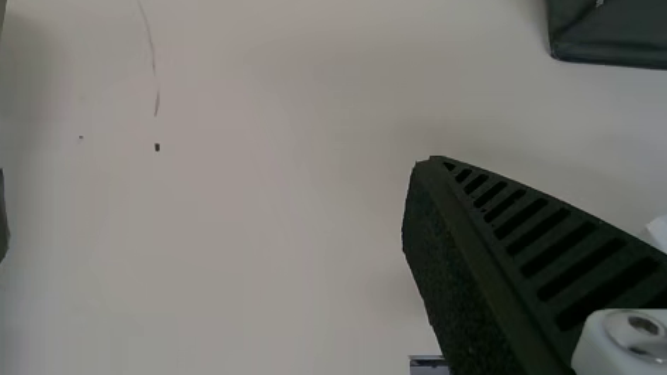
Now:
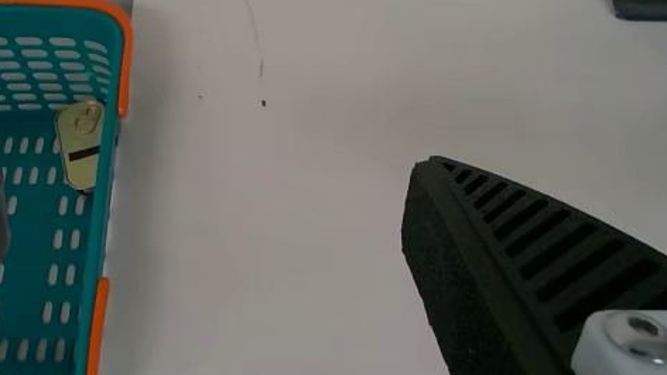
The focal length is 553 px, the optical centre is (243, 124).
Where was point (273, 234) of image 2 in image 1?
[157, 311]
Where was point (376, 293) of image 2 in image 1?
out of view
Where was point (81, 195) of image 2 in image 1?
out of view
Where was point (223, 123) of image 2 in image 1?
[107, 171]
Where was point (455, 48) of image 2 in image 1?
[380, 85]
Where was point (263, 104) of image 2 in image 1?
[156, 147]
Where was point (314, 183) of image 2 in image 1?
[209, 248]
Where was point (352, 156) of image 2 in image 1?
[255, 215]
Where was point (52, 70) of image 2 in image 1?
out of view
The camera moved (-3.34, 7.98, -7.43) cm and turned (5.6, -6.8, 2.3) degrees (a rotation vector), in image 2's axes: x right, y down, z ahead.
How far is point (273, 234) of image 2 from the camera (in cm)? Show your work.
In image 1: (157, 311)
Lens distortion: small
Corrected for the turn = (157, 311) rotated by (-5.6, 6.8, -2.3) degrees = (230, 373)
Shift in y = 373 − 234 = 139 px
Pixels from centre = 373 − 124 = 249 px
Depth = (focal length × move down − pixels from centre × move ahead) ÷ shift = (553 × 7.98 − 249 × (-7.43)) ÷ 139 = (4412.94 − (-1850.07)) ÷ 139 = 6263.01 ÷ 139 = 45.1 cm
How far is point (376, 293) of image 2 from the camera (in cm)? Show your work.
In image 1: out of view, so can't triangulate
Depth ≈ 42.7 cm
